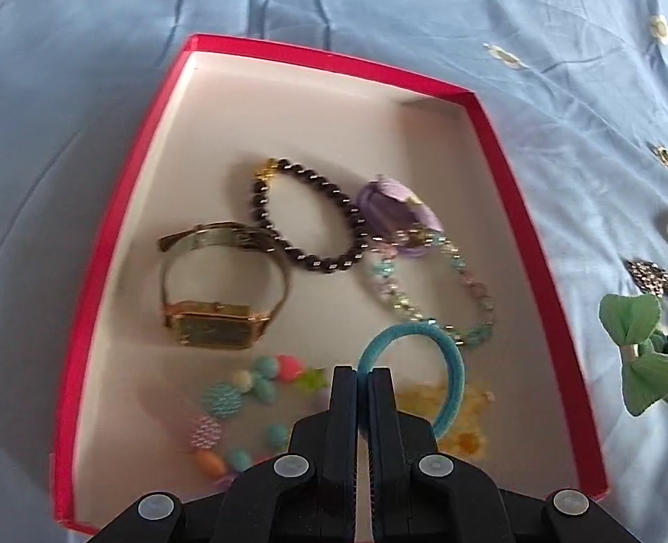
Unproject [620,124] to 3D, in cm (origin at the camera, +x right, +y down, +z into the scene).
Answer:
(32.1, -16.7, 39.6)

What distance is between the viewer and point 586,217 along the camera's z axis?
287 millimetres

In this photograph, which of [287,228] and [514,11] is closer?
[287,228]

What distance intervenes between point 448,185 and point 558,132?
142mm

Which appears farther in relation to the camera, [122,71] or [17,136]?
[122,71]

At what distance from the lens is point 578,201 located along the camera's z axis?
295 millimetres

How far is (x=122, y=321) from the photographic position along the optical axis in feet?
0.55

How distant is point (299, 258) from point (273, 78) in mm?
152

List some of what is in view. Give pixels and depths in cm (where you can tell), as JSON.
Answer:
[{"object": "gold watch", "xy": [215, 321], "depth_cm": 15.9}, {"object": "pastel bead bracelet", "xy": [435, 291]}, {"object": "red box", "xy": [527, 229], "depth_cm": 22.8}, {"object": "blue hair tie", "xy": [415, 363]}, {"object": "dark bead bracelet", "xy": [307, 221]}]

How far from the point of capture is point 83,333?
0.14 metres

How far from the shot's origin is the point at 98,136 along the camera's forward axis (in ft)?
0.70

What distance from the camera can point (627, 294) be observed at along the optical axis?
255 mm

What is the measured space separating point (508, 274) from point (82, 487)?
232 millimetres

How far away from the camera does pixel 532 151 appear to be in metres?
0.31

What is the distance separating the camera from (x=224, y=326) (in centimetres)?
16.3

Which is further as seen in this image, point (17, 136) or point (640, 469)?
point (17, 136)

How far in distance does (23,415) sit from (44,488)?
30 mm

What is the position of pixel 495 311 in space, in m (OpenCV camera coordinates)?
(0.084, 0.021, 0.217)
